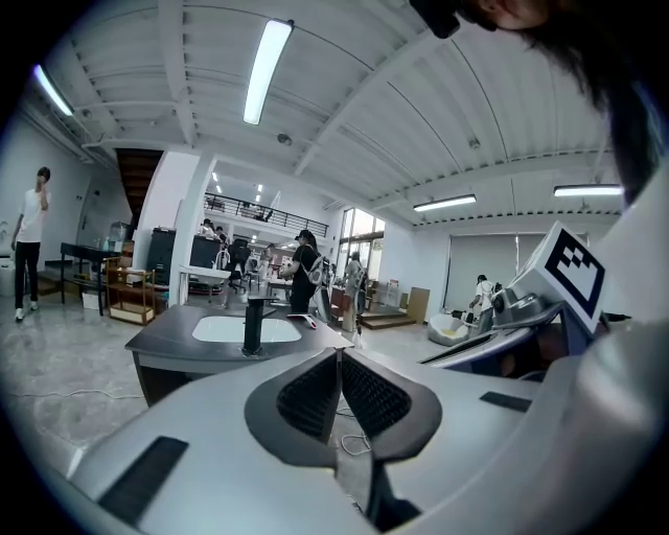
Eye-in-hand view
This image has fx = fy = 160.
* **the point at (405, 131) camera distance:** 1.5m
* **the point at (330, 176) camera distance:** 2.8m
* **the point at (377, 198) camera distance:** 3.3m
